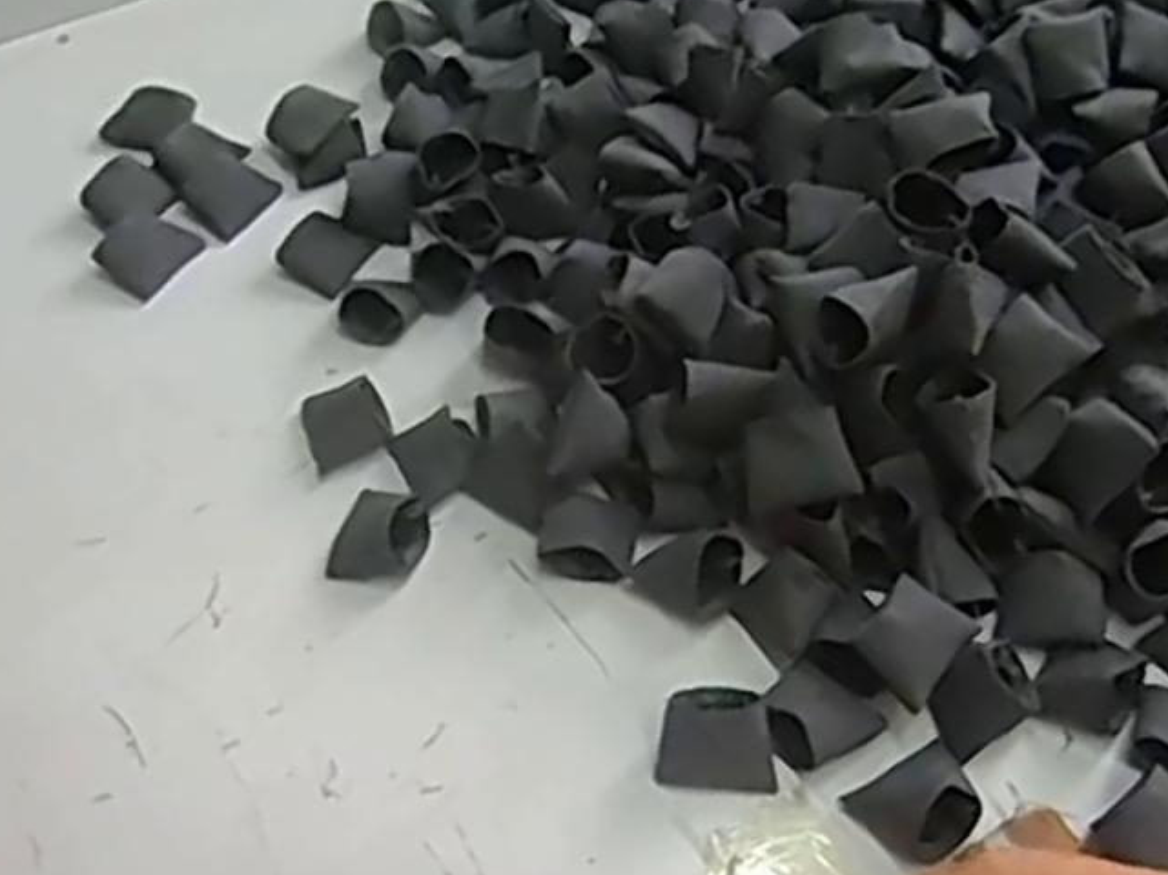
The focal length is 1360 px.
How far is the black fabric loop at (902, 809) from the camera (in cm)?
48.9
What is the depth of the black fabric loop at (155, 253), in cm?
68.3
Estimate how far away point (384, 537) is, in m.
0.569
